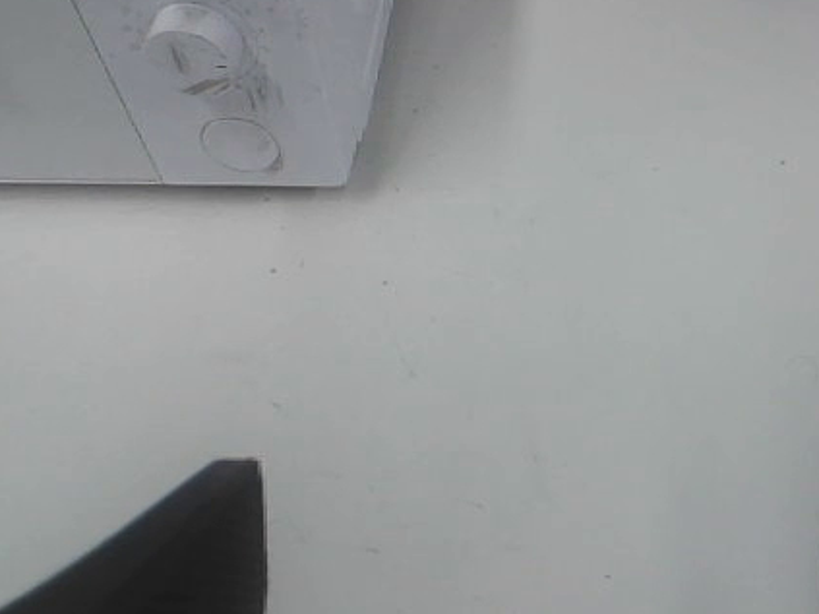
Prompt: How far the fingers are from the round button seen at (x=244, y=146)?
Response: Around 38.1 centimeters to the round button seen at (x=244, y=146).

